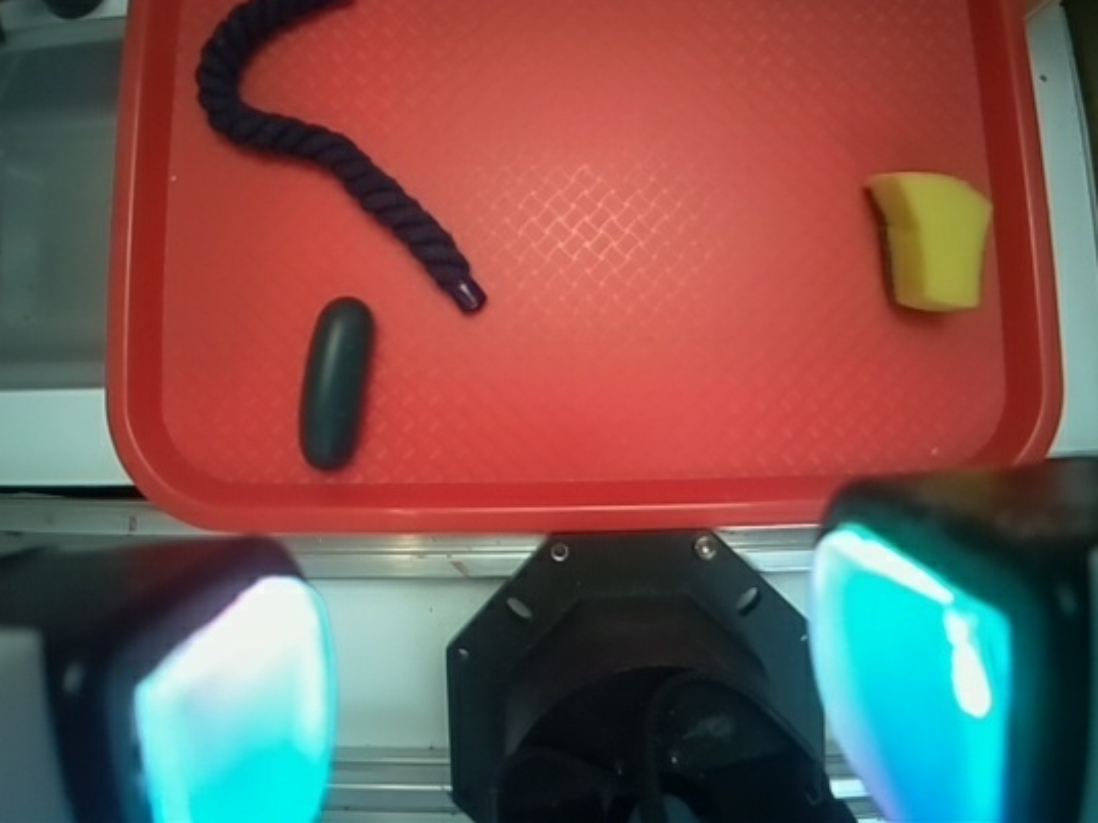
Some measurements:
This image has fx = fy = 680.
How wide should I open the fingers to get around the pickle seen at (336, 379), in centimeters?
2.6 centimeters.

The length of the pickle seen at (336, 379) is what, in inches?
3.0 inches.

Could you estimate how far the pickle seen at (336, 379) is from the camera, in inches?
11.6 inches.

